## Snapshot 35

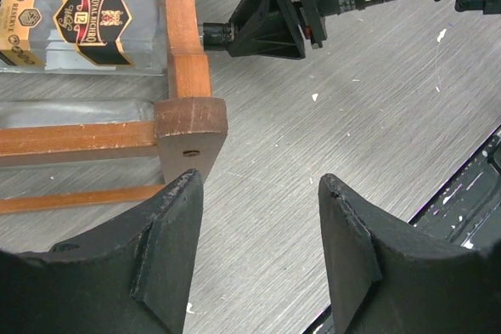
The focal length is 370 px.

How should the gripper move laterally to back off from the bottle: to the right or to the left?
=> Right.
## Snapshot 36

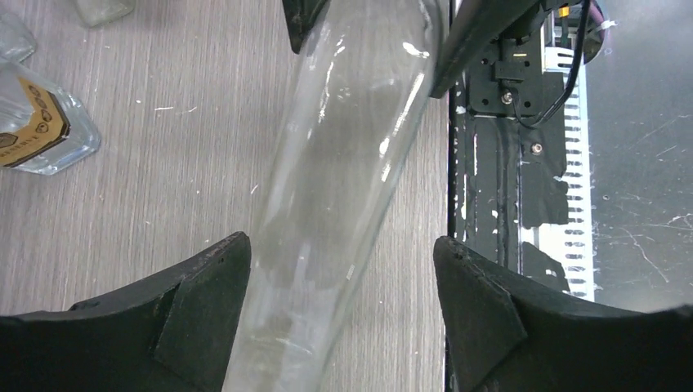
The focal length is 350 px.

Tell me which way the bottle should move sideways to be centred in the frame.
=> Right.
